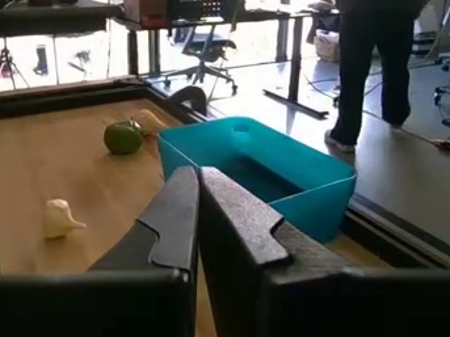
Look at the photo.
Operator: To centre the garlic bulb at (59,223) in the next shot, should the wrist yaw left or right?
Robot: left
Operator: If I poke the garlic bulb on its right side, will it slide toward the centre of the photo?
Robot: no
